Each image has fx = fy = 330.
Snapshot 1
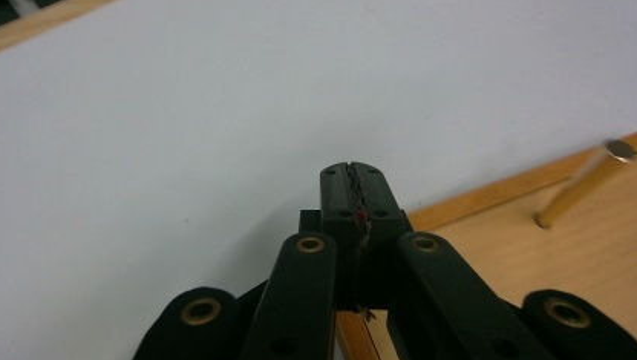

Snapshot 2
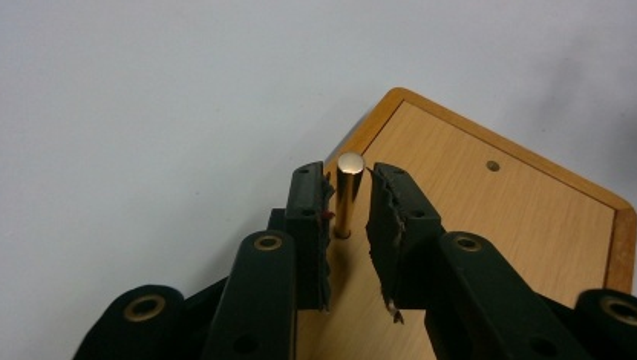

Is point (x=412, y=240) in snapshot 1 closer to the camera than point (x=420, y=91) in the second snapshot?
yep

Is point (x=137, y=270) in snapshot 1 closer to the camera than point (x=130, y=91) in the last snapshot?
yep

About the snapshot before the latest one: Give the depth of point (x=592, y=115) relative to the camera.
0.176 meters

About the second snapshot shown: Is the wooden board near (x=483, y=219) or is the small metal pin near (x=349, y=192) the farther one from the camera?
the wooden board

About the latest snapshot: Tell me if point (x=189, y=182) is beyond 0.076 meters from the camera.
yep

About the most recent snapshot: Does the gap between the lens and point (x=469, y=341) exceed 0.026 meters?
yep

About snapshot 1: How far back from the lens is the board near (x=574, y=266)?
0.134 meters

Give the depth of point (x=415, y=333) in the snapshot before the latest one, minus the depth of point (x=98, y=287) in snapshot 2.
-0.056 meters

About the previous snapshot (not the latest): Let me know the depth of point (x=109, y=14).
0.215 meters

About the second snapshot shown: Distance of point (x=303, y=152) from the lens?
0.167 meters

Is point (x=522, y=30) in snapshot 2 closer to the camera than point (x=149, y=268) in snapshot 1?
nope

